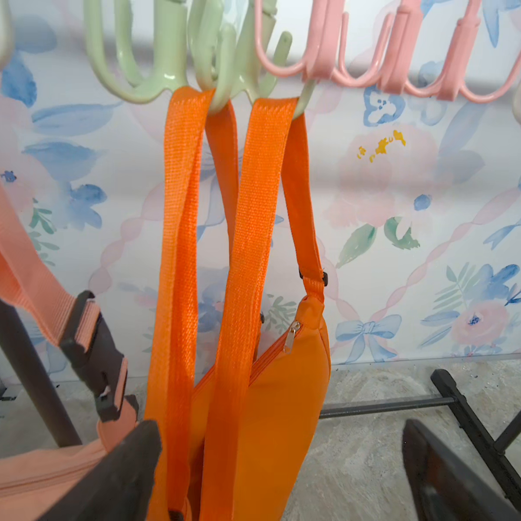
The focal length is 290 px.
<question>Which way would a fan aimed from the pale green hook at (167, 78) at the strap at (272, 114) push the air, left or right as seen by the camera?</question>
<answer>right</answer>
<question>If the image were flipped left-to-right, on which side of the pale green hook at (167, 78) would the strap at (272, 114) be, right or left?</question>
<answer>left</answer>
